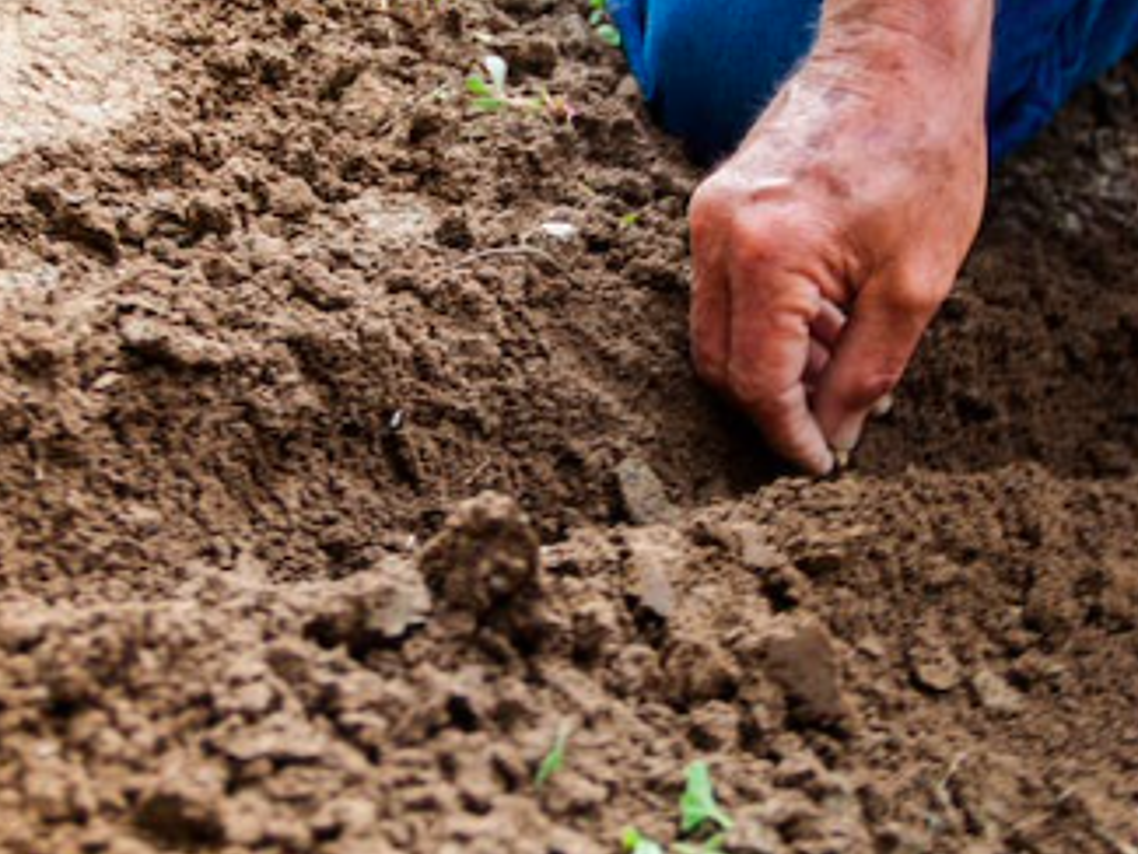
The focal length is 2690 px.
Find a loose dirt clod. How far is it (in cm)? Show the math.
Location: (484, 558)
Edge pixels: (460, 610), (509, 498)
Span in pixels = sqrt((509 - 460)^2 + (610 - 498)^2) = 122 px
Real span ≈ 4.3 cm
Depth = focal length * real span / span in pixels = 2690 * 4.3 / 122 = 94.8 cm
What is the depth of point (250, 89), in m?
1.164
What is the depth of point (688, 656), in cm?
96.6
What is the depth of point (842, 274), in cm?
104.6
